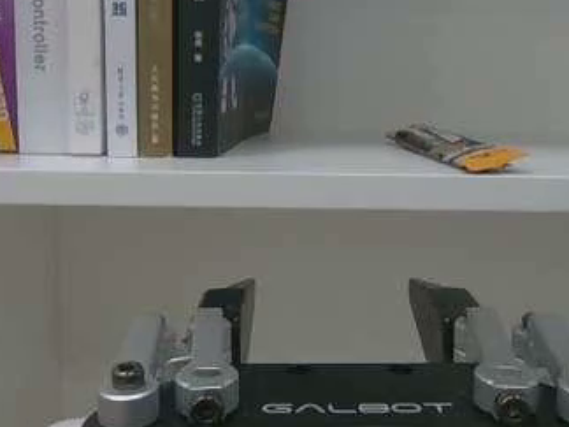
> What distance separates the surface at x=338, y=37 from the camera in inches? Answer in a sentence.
The estimated depth of the surface at x=338, y=37 from the camera is 22.1 inches.
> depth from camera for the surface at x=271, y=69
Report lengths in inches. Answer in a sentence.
From the viewpoint of this photo, the surface at x=271, y=69 is 21.4 inches away.
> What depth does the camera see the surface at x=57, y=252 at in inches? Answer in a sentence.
The surface at x=57, y=252 sits 23.6 inches from the camera.
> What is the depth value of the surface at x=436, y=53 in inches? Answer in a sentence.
Seen from the camera, the surface at x=436, y=53 lies at a depth of 22.2 inches.
